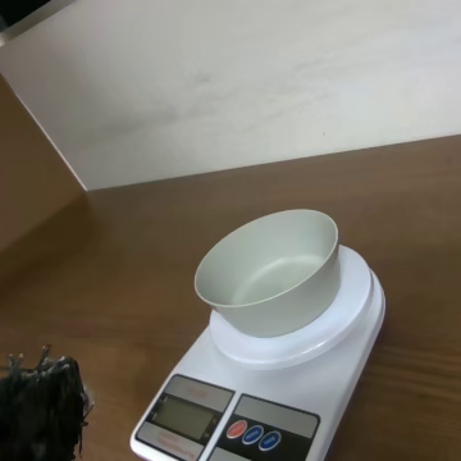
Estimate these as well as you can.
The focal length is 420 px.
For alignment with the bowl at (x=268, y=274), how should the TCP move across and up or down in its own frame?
Left 2.0cm; down 12.5cm

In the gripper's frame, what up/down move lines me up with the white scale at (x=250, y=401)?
Down 16.1cm

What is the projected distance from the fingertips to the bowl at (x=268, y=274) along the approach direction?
25.9cm

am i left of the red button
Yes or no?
No

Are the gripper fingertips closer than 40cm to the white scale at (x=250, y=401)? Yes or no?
Yes

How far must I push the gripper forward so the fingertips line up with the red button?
12.8cm

